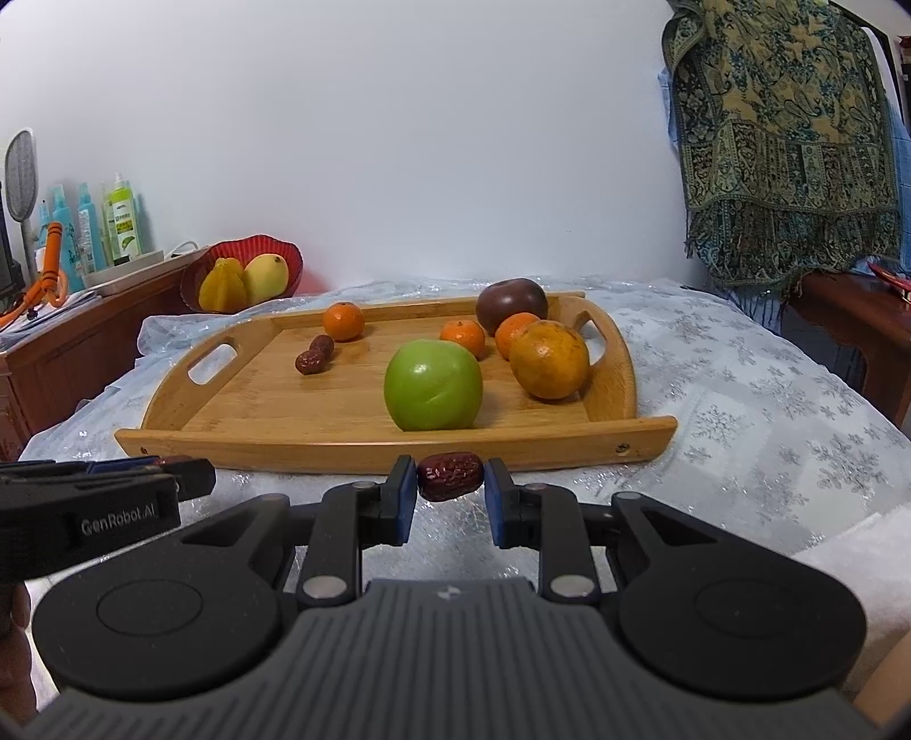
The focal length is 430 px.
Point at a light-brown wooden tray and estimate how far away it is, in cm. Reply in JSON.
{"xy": [171, 399], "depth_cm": 29.2}
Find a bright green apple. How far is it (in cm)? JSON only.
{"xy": [433, 385], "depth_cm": 22.7}
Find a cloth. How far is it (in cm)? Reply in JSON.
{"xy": [741, 399], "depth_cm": 26.6}
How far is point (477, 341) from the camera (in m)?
0.34
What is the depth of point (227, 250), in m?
0.71
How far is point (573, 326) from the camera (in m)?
0.36
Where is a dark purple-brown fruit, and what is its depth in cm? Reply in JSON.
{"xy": [511, 305], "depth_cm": 36.3}
